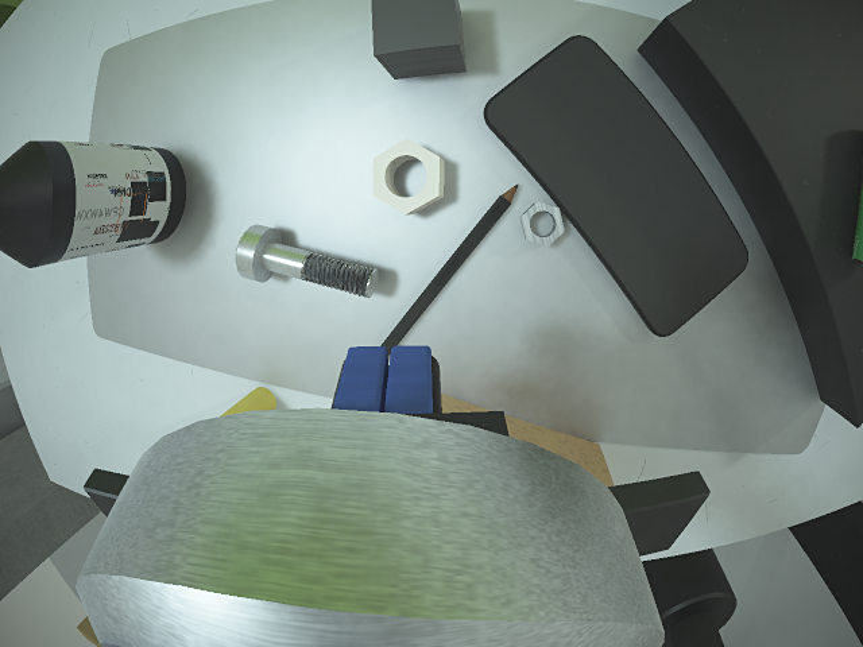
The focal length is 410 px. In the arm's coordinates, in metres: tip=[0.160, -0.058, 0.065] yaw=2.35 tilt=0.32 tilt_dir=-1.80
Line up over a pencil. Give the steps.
Pencil: pixel (449, 268)
Going straight down, the gripper lands at: (447, 289)
Error right in the image: about 0.001 m
Error up in the image: about 0.011 m
Image right, in the arm's axes = (cos(yaw), sin(yaw)) = (cos(2.35), sin(2.35)) = (-0.703, 0.711)
Image up, in the arm's axes = (-sin(yaw), cos(yaw)) = (-0.711, -0.703)
Move = error right * image right + error up * image up = 0.001 * (-0.703, 0.711) + 0.011 * (-0.711, -0.703) = (-0.009, -0.007) m
Goal = tip + move = (0.160, -0.058) + (-0.009, -0.007) = (0.151, -0.065) m
Length of the move = sqrt((-0.009)^2 + (-0.007)^2) = 0.011 m
Already lined up (within 0.02 m)? 0.011 < 0.02, so yes
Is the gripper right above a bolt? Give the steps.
Bolt: pixel (298, 263)
Going straight down, the gripper lands at: (447, 289)
Error right in the image: about -0.073 m
Error up in the image: about 0.017 m
Image right, in the arm's axes = (cos(yaw), sin(yaw)) = (cos(2.35), sin(2.35)) = (-0.703, 0.711)
Image up, in the arm's axes = (-sin(yaw), cos(yaw)) = (-0.711, -0.703)
Move = error right * image right + error up * image up = -0.073 * (-0.703, 0.711) + 0.017 * (-0.711, -0.703) = (0.039, -0.064) m
Goal = tip + move = (0.160, -0.058) + (0.039, -0.064) = (0.199, -0.122) m
Length of the move = sqrt(0.039^2 + (-0.064)^2) = 0.075 m
Lined up (within 0.02 m)? 0.075 >= 0.02, so no
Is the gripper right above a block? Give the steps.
Block: pixel (418, 37)
Going straight down, the gripper lands at: (447, 289)
Error right in the image: about -0.006 m
Error up in the image: about 0.119 m
Image right, in the arm's axes = (cos(yaw), sin(yaw)) = (cos(2.35), sin(2.35)) = (-0.703, 0.711)
Image up, in the arm's axes = (-sin(yaw), cos(yaw)) = (-0.711, -0.703)
Move = error right * image right + error up * image up = -0.006 * (-0.703, 0.711) + 0.119 * (-0.711, -0.703) = (-0.080, -0.088) m
Goal = tip + move = (0.160, -0.058) + (-0.080, -0.088) = (0.080, -0.146) m
Length of the move = sqrt((-0.080)^2 + (-0.088)^2) = 0.119 m
Lined up (within 0.02 m)? 0.119 >= 0.02, so no
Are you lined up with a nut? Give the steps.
Nut: pixel (554, 229)
Going straight down, the gripper lands at: (447, 289)
Error right in the image: about 0.054 m
Error up in the image: about 0.031 m
Image right, in the arm's axes = (cos(yaw), sin(yaw)) = (cos(2.35), sin(2.35)) = (-0.703, 0.711)
Image up, in the arm's axes = (-sin(yaw), cos(yaw)) = (-0.711, -0.703)
Move = error right * image right + error up * image up = 0.054 * (-0.703, 0.711) + 0.031 * (-0.711, -0.703) = (-0.060, 0.017) m
Goal = tip + move = (0.160, -0.058) + (-0.060, 0.017) = (0.100, -0.041) m
Length of the move = sqrt((-0.060)^2 + 0.017^2) = 0.062 m
Lined up (within 0.02 m)? 0.062 >= 0.02, so no
